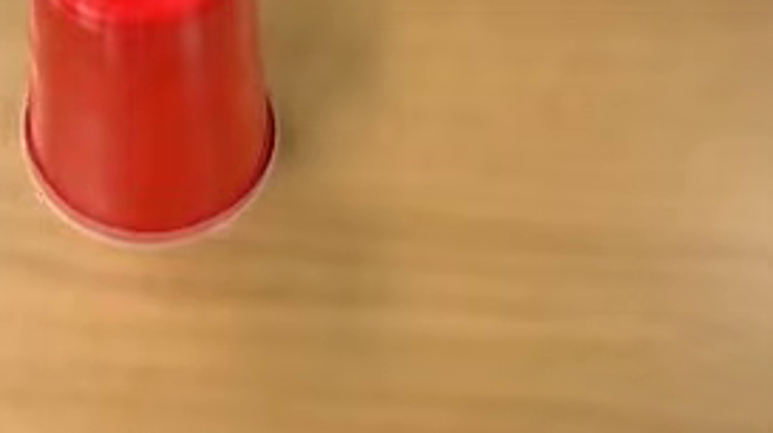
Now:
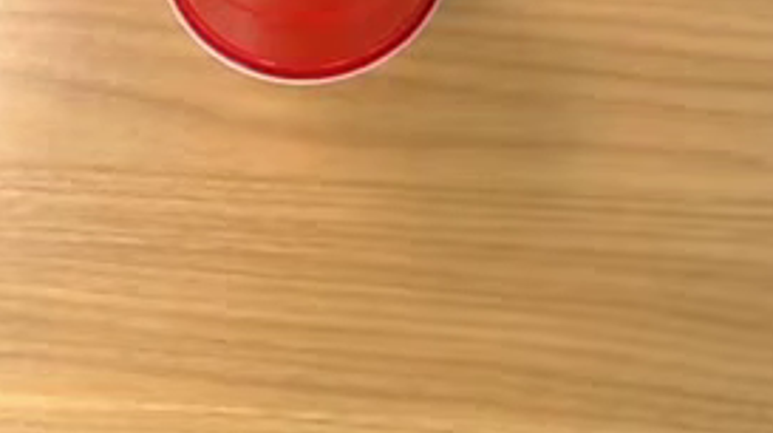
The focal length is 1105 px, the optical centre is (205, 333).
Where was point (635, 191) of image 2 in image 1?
[440, 338]
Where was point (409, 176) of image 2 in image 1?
[242, 327]
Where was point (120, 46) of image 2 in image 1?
out of view
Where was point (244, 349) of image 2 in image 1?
out of view
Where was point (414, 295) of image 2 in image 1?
out of view
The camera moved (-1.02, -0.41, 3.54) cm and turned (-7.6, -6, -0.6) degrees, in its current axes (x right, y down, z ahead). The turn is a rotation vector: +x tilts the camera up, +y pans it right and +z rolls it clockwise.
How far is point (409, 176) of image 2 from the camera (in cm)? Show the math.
Match in image 1: (242, 327)
Lens distortion: small
Without the rotation = (242, 327) rotated by (7.6, 6, 0.6) degrees = (361, 180)
Parallax in x = 361 - 409 = -48 px
Pixels from centre = 361 - 205 = 156 px
Depth = (focal length * move right - pixels from centre * move ahead) / parallax = (1105 * (-1.02) - 156 * 3.54) / (-48) = (-1127.1 - 552.24) / (-48) = -1679.34 / (-48) = 35.0 cm
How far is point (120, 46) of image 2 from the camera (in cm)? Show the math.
Match in image 1: out of view, so can't triangulate
Depth by eye: about 37.0 cm
